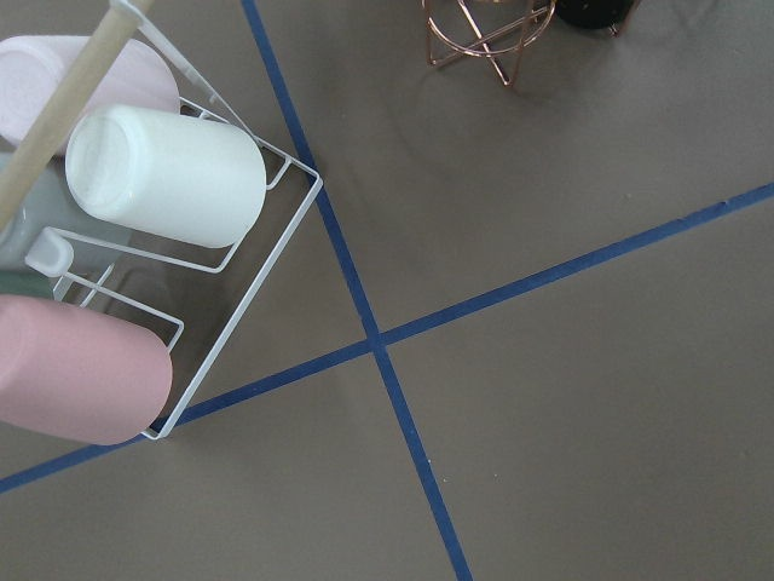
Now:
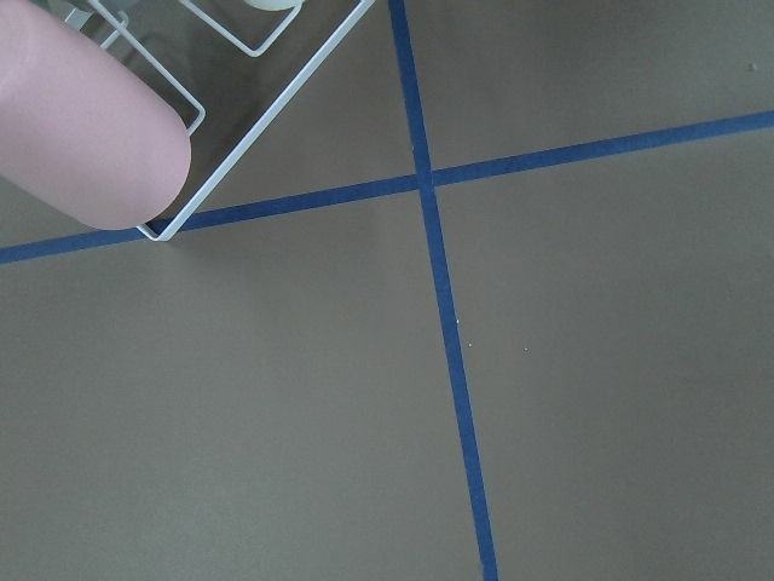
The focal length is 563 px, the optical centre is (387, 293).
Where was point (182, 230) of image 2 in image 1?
[177, 425]
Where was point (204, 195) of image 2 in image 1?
[192, 392]
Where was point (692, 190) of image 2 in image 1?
[604, 307]
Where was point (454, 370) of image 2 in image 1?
[435, 507]
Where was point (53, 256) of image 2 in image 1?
[71, 468]
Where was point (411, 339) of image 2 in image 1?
[391, 485]
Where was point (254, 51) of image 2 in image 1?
[216, 268]
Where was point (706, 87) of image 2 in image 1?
[593, 221]
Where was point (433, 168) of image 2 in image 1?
[381, 331]
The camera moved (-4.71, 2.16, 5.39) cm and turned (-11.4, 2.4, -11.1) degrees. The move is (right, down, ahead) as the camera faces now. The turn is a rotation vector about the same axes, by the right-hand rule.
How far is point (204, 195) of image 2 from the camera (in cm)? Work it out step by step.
Same point in image 1: (192, 392)
Lens distortion: small
Without the rotation = (192, 392) rotated by (11.4, -2.4, 11.1) degrees = (162, 238)
Disparity in y = 238 - 195 = 43 px
Pixels from centre = 238 - 293 = -55 px
Depth = (focal length * move down - pixels from centre * move ahead) / disparity = (563 * 2.16 - (-55) * 5.39) / 43 = (1216.08 - (-296.45)) / 43 = 1512.53 / 43 = 35.2 cm
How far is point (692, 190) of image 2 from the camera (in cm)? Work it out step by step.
Same point in image 1: (604, 307)
Lens distortion: small
Without the rotation = (604, 307) rotated by (11.4, -2.4, 11.1) degrees = (583, 235)
Disparity in x = 583 - 692 = -109 px
Pixels from centre = 583 - 387 = 196 px
Depth = (focal length * move right - pixels from centre * move ahead) / disparity = (563 * (-4.71) - 196 * 5.39) / (-109) = (-2651.73 - 1056.44) / (-109) = -3708.17 / (-109) = 34.0 cm
